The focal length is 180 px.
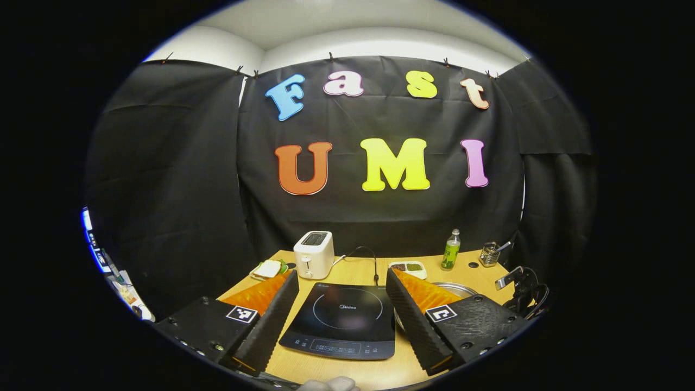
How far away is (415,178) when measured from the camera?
2.529 feet

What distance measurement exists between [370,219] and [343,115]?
592mm

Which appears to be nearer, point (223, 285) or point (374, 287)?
point (374, 287)

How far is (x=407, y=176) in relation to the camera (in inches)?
30.47

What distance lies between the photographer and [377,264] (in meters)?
0.684

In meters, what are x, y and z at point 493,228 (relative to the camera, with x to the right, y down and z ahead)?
(0.800, 0.183, 0.689)

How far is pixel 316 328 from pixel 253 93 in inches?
52.12

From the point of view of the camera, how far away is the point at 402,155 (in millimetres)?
764

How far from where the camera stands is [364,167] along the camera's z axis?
2.588 feet

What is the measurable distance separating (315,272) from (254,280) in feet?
0.799

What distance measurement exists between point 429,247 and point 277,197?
0.838 metres

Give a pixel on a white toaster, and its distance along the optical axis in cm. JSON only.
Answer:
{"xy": [313, 253], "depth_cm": 55.7}

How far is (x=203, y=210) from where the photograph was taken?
635 millimetres

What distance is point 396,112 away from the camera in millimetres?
736

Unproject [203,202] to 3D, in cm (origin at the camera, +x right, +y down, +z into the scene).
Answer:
(-70.7, 1.5, 63.8)

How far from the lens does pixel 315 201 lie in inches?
32.72

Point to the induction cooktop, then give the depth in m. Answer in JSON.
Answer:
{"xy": [345, 320], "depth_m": 0.327}
